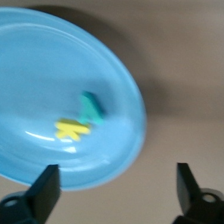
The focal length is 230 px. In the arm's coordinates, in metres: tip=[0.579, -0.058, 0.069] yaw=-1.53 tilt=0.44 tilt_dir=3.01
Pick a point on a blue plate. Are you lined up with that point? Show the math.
Blue plate: at (12, 75)
Going straight down, the gripper lands at: (127, 116)
Gap right in the image ≈ -0.107 m
Gap up in the image ≈ 0.038 m
Image right, in the arm's axes = (cos(yaw), sin(yaw)) = (cos(-1.53), sin(-1.53)) = (0.041, -0.999)
Image up, in the arm's axes = (-sin(yaw), cos(yaw)) = (0.999, 0.041)
Move = gap right × image right + gap up × image up = -0.107 × (0.041, -0.999) + 0.038 × (0.999, 0.041) = (0.034, 0.108) m
New position = tip + move = (0.579, -0.058) + (0.034, 0.108) = (0.613, 0.050) m
Distance to move = √(0.034² + 0.108²) = 0.113 m
Lined up (within 0.02 m)? 0.113 ≥ 0.02, so no
